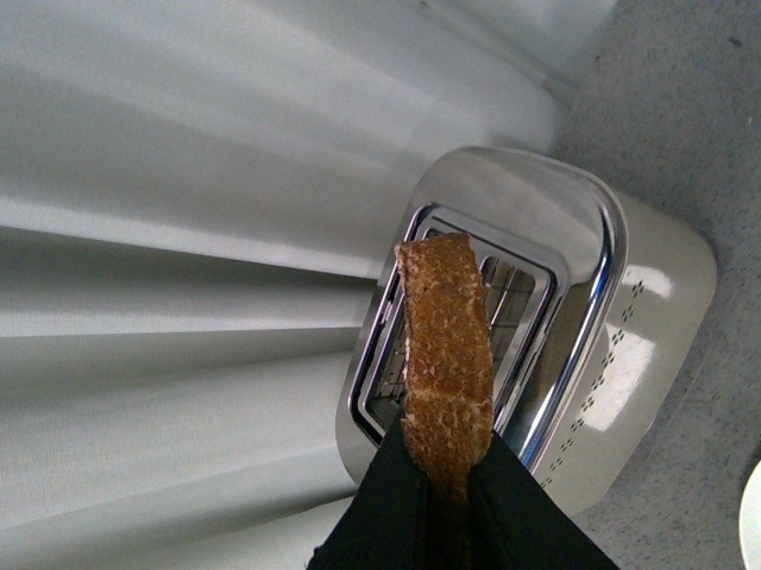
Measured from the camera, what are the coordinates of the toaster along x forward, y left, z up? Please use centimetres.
22.2, -10.4, 0.3
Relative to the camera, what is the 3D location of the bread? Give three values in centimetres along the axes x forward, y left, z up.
7.6, -1.1, -2.1
